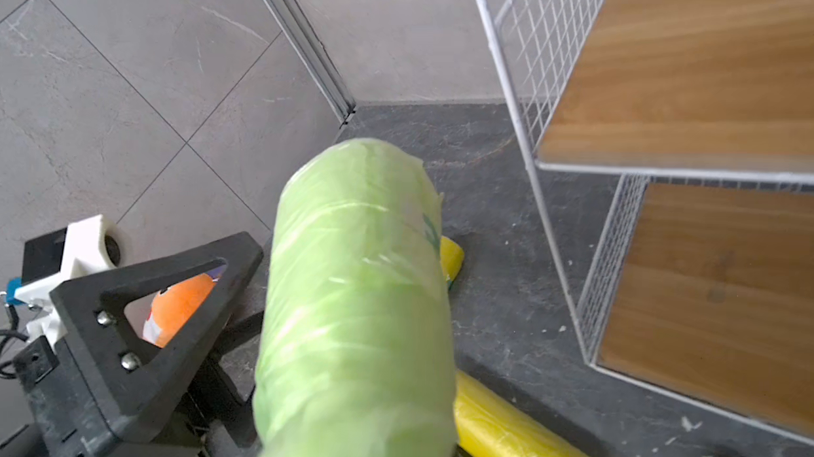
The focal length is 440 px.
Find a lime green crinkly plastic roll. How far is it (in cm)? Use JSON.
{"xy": [353, 225], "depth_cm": 11.3}
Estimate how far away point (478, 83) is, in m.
0.679
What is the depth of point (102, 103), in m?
0.608
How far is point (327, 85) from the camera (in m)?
0.862
